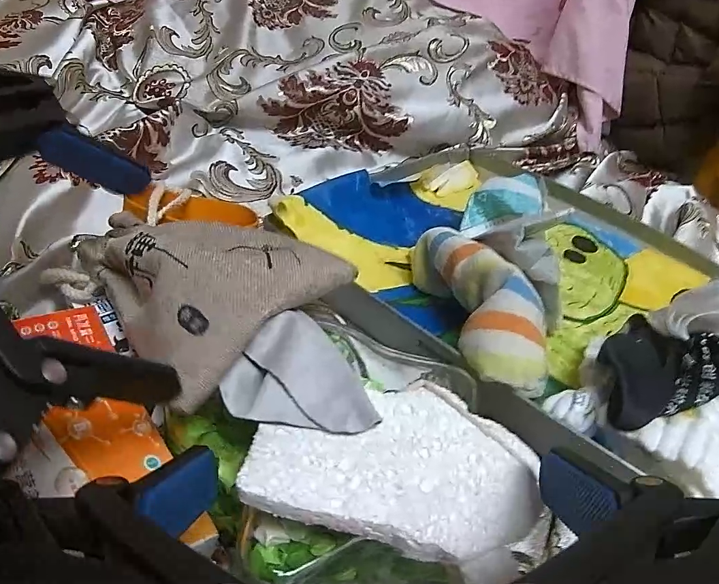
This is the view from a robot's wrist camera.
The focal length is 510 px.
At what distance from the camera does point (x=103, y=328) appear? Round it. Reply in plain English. The camera is 0.21 m from point (x=103, y=328).
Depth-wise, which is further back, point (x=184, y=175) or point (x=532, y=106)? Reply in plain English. My answer is point (x=532, y=106).
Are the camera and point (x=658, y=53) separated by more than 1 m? No
